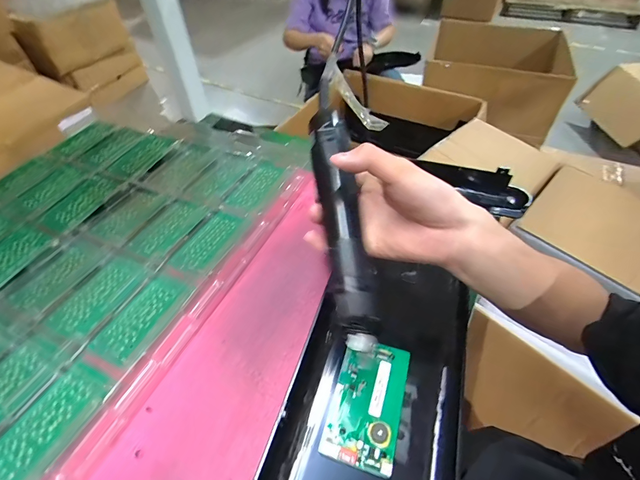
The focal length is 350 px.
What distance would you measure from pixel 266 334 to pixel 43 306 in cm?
25.6

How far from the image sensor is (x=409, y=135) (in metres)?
1.320

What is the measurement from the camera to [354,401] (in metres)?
0.311

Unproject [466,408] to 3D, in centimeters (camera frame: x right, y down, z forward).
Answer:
(28.3, 32.6, 66.9)

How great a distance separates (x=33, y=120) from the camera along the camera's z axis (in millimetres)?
958

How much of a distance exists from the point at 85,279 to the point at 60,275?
0.111 feet

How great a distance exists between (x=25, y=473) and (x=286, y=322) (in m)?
0.242

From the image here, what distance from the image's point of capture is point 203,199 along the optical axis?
0.492 m

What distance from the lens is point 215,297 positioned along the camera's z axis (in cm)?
38.6

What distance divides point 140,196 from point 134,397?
0.289 m

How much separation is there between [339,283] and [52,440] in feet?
0.914

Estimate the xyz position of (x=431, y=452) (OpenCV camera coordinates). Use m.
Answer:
(0.092, 0.176, 0.287)

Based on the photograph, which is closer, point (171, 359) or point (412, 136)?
point (171, 359)

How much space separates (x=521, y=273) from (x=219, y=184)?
0.404m

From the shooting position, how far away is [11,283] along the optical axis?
0.411 m

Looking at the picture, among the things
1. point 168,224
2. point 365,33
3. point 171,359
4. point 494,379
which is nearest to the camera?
point 171,359

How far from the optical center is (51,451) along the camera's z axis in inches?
11.34

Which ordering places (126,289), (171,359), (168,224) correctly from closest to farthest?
(171,359)
(126,289)
(168,224)

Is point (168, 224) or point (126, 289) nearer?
point (126, 289)

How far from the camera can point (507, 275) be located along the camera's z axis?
0.281 meters

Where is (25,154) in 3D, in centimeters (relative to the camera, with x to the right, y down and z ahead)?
(-78.1, -22.6, 91.6)

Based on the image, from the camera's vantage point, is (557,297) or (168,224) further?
(168,224)

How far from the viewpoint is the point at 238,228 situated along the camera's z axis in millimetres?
449
